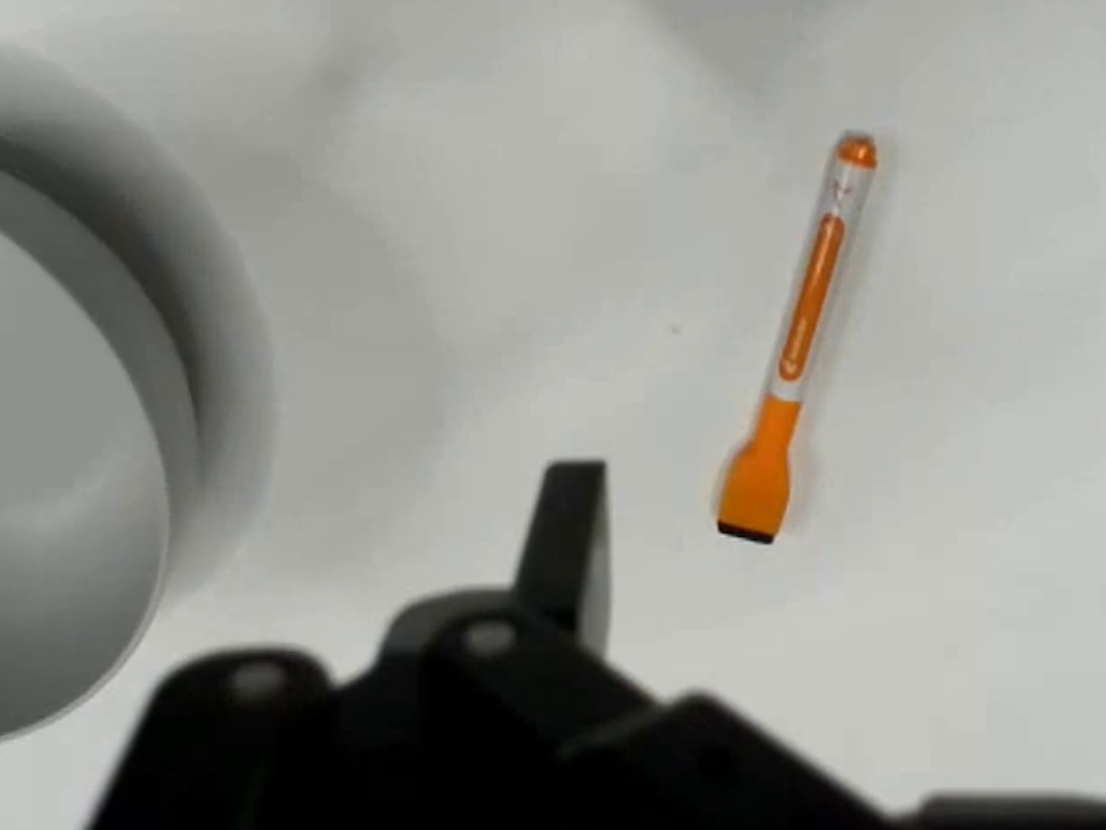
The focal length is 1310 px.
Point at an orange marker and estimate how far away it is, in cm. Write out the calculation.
Location: (751, 507)
Edges: (744, 538), (850, 133)
Size in the image = sqrt((850 - 744)^2 + (538 - 133)^2) = 419 px
Physical size: about 12.2 cm
Distance from the camera = focal length * physical size / size in the image = 1310 * 12.2 / 419 = 38.1 cm
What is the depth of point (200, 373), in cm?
37.7
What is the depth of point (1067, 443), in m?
0.38
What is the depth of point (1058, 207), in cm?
35.5
